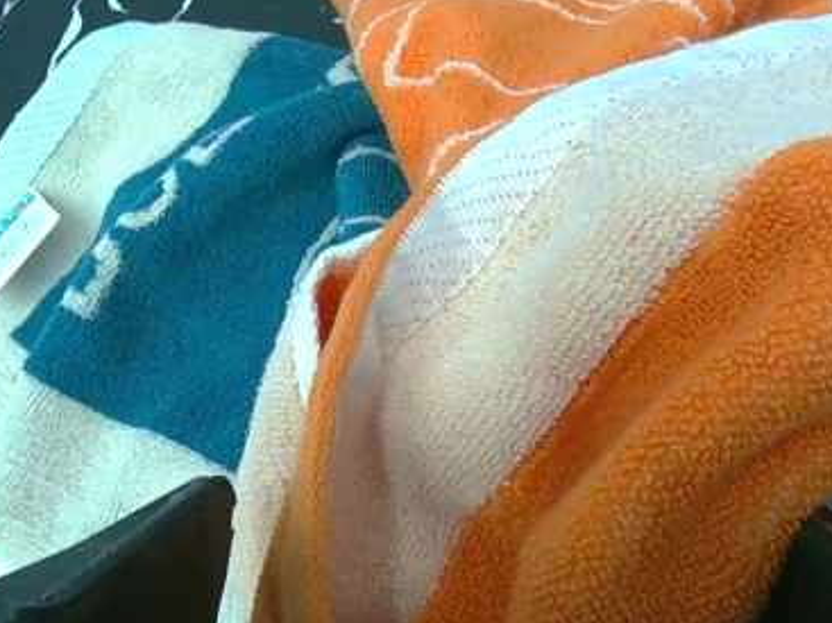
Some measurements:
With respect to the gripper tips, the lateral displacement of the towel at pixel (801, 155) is 4 cm to the right.
